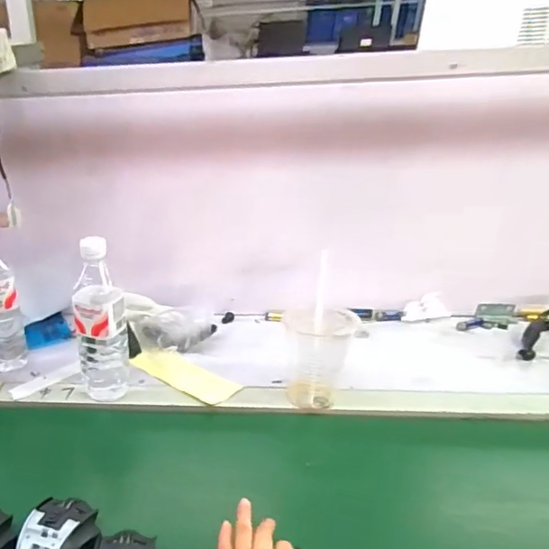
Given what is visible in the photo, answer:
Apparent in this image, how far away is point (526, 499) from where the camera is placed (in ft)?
2.223

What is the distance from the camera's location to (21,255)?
87.8 cm

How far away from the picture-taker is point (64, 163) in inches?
35.17

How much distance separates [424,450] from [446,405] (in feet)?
0.226

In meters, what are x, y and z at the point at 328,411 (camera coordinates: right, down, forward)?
(0.067, 0.192, 0.763)

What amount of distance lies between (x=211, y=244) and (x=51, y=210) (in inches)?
11.30

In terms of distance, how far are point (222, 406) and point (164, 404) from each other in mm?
81

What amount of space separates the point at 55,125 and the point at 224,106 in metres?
0.276

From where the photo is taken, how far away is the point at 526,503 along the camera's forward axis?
67.3 centimetres

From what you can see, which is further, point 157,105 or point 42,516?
point 157,105

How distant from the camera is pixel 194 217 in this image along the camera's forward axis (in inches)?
38.77

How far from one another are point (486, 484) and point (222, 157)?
631 millimetres

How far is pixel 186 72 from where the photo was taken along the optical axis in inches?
36.43

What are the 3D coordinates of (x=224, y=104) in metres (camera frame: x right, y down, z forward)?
(-0.096, -0.268, 0.954)

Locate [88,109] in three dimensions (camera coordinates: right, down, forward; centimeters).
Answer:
(-30.8, -26.3, 88.8)

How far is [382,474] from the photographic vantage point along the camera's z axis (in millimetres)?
768

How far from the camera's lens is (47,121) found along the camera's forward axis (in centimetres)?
85.5

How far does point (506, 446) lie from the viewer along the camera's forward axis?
2.443ft

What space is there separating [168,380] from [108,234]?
317mm
